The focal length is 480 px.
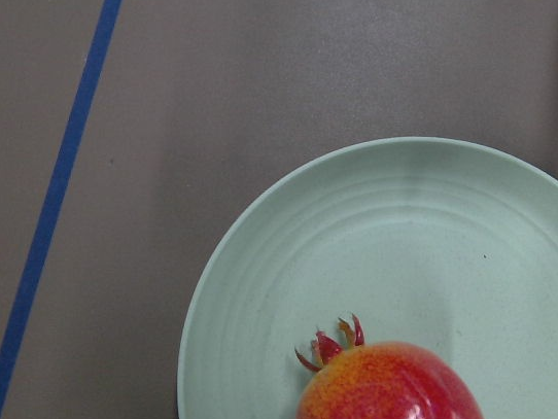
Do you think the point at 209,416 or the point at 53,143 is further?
the point at 53,143

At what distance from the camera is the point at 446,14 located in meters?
0.270

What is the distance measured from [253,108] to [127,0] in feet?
0.323

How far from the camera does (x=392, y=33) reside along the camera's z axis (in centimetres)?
26.9

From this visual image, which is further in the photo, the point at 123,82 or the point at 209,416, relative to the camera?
the point at 123,82

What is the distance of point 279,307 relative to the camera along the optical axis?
9.78 inches

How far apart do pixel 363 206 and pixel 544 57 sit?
0.137m

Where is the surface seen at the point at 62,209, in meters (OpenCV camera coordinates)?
(-0.119, 0.000, 0.261)

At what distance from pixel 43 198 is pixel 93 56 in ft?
0.279

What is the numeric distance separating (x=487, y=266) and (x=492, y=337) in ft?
0.119

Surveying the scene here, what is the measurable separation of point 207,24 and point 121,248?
0.446 ft

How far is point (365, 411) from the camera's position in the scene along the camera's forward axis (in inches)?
7.47

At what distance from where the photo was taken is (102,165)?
0.863ft

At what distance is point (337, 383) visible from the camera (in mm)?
201

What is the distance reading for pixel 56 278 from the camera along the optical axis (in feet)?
0.844

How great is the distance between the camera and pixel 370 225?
253 mm

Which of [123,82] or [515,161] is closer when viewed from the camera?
[515,161]

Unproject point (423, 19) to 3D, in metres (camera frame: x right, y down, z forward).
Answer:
(0.083, -0.110, 0.270)

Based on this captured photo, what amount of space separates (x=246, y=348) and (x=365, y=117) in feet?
0.459

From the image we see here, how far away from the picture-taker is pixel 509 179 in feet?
0.783

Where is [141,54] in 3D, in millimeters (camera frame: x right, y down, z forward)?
(-79, -89, 269)
